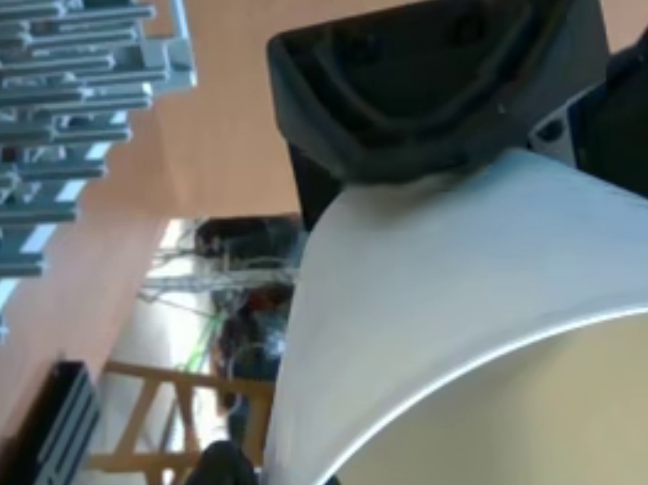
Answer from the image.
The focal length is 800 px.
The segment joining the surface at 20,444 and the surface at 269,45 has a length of 19.6 inches.
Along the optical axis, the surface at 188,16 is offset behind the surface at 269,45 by 27.0 inches.
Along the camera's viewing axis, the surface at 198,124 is 35.4 inches out.
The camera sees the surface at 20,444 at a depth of 22.1 inches.
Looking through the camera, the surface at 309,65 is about 5.5 inches away.
